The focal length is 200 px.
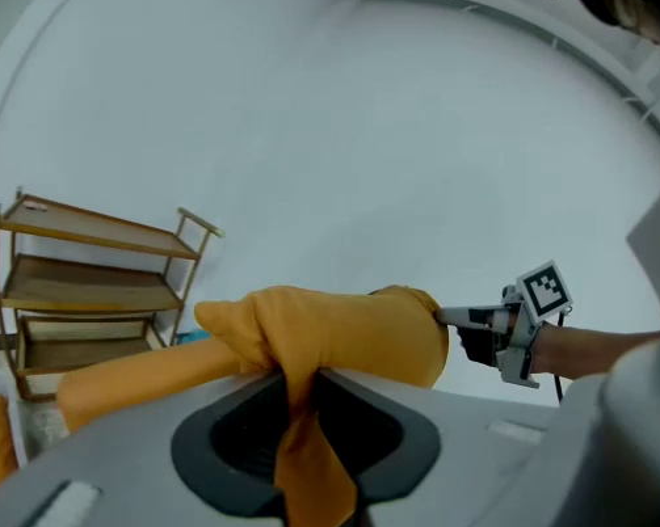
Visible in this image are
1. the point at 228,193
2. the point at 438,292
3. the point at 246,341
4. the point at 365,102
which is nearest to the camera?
the point at 246,341

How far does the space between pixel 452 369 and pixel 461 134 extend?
33.31 inches

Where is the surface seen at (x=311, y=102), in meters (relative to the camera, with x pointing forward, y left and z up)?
(0.812, 0.070, 0.775)

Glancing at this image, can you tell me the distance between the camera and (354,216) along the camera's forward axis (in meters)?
0.709

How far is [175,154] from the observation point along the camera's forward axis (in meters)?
0.642

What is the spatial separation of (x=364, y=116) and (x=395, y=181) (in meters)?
0.341

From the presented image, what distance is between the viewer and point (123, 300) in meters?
0.490

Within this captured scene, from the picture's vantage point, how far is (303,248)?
751 millimetres

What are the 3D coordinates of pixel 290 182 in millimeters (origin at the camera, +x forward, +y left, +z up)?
(796, 161, 343)

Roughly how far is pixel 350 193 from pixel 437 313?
0.553 m

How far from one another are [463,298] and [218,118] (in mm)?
1233

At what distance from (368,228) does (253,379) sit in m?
0.659

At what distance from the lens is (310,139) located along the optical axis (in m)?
0.791

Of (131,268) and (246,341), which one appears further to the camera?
(131,268)

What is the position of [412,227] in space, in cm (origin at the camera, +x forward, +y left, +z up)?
(65.1, -28.0, 12.3)

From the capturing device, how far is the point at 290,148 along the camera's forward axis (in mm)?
814

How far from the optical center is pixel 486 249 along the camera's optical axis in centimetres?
57.7

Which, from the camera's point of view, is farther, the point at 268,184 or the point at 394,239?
the point at 268,184

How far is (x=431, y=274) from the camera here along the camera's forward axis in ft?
2.034

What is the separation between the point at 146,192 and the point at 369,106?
3.307 ft

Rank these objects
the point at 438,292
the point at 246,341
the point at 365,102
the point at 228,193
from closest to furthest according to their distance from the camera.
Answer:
the point at 246,341 → the point at 438,292 → the point at 365,102 → the point at 228,193

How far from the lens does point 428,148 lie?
66.0 centimetres
